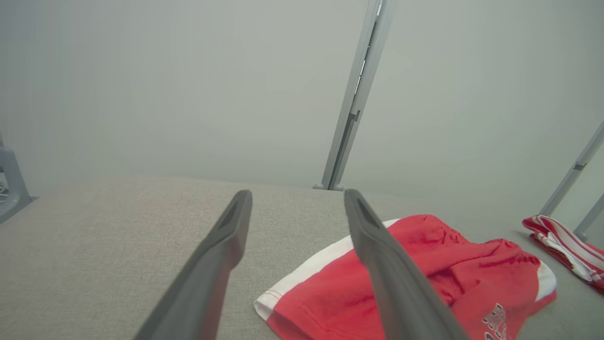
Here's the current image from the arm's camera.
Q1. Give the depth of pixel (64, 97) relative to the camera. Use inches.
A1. Depth: 23.2 inches.

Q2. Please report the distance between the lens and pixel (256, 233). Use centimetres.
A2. It's about 31.0 centimetres away.

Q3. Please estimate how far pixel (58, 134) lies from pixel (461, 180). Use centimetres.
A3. The distance is about 131.3 centimetres.

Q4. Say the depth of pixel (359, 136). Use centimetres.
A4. It's 76.1 centimetres away.

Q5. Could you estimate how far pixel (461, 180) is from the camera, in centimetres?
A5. Somewhere near 87.2 centimetres.

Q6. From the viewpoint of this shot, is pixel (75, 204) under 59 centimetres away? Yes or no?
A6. Yes

